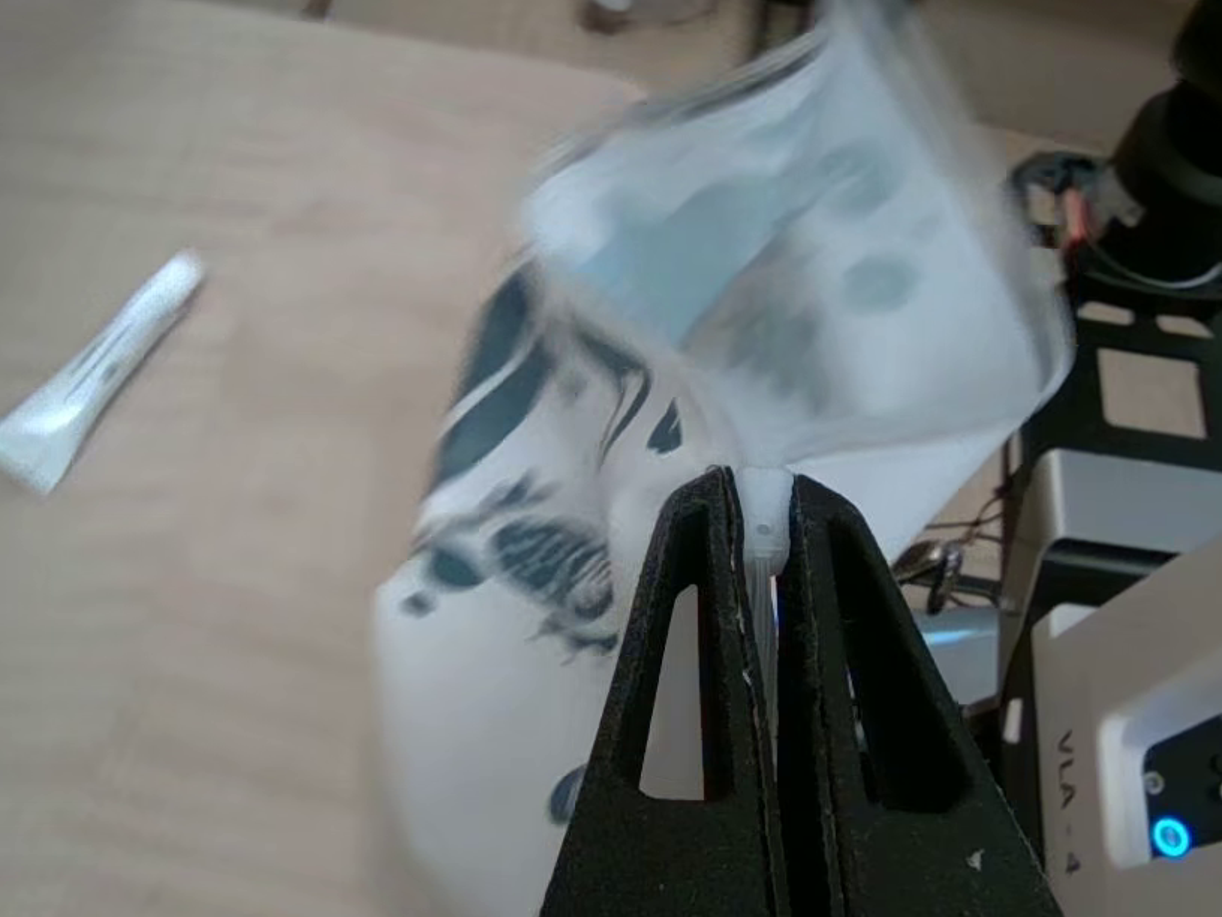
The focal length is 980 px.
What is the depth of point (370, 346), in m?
0.282
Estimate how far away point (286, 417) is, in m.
0.268
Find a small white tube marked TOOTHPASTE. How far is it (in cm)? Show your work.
Pixel: (29, 444)
Edges: (6, 472), (203, 275)
Span in pixels = sqrt((203 - 6)^2 + (472 - 275)^2) = 279 px
True span: about 7.5 cm
Distance from the camera = focal length * true span / span in pixels = 980 * 7.5 / 279 = 26.3 cm
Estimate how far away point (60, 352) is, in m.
0.266
